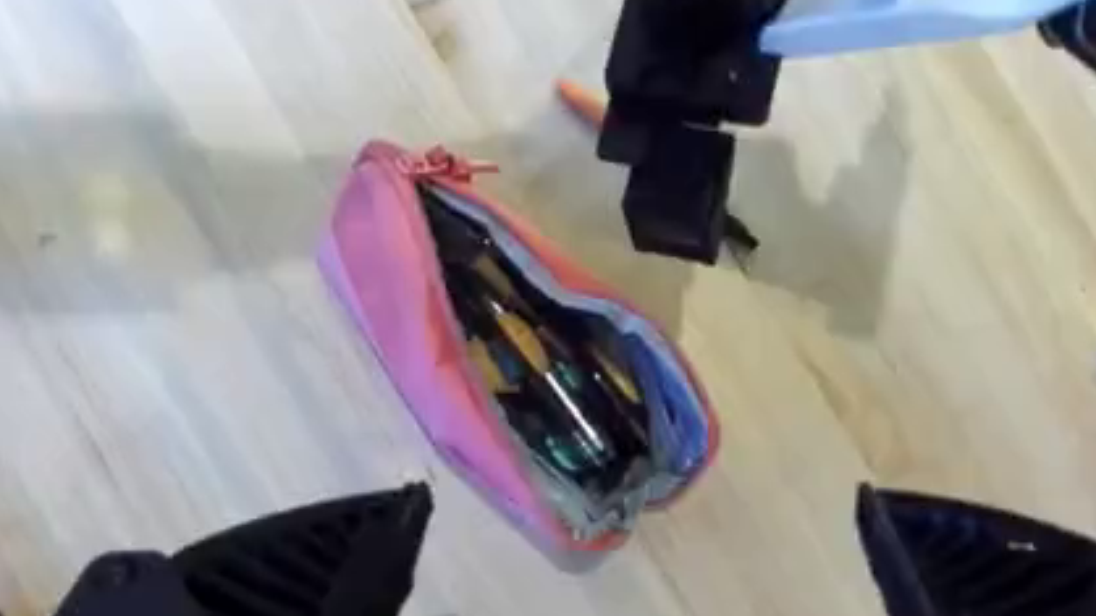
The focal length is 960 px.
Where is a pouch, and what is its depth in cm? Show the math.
Pixel: (402, 294)
Opposite edges: (344, 185), (663, 504)
Span in the image = sqrt((663 - 344)**2 + (504 - 185)**2) = 451 px
True span ~ 21.8 cm
Depth = focal length * true span / span in the image = 960 * 21.8 / 451 = 46.4 cm
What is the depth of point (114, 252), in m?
0.47
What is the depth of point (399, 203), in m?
0.42
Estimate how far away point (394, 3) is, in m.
0.53
